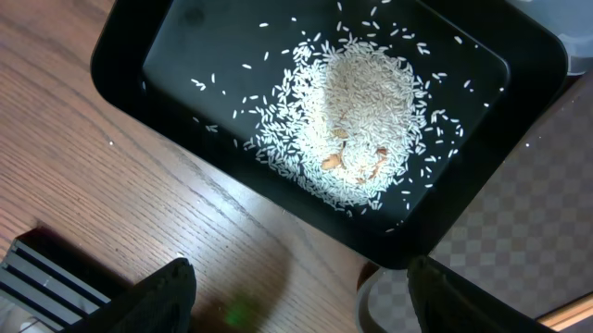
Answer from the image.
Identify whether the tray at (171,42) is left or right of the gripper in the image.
left
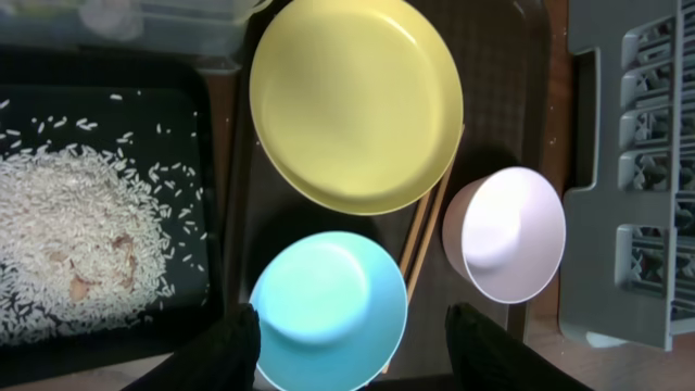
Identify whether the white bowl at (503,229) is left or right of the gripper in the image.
right
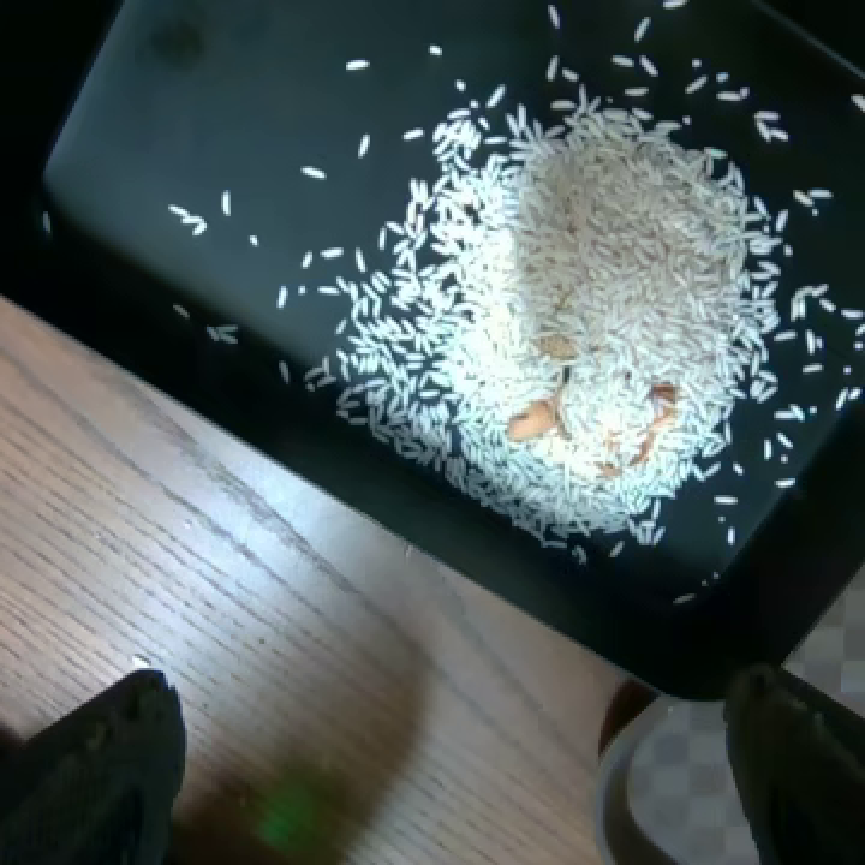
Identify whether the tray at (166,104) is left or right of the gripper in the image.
left
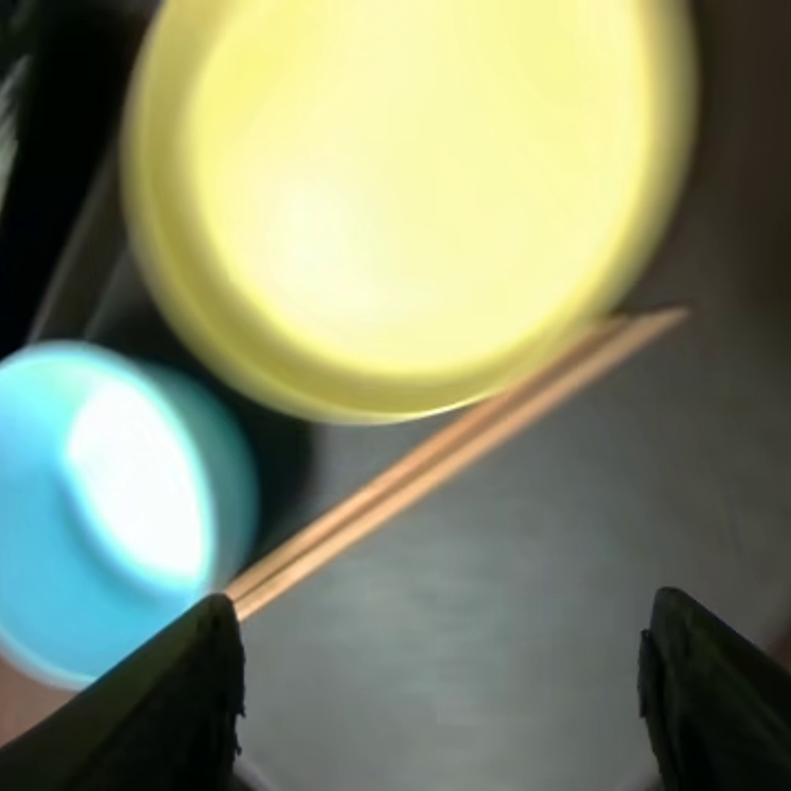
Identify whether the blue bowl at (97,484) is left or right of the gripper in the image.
left
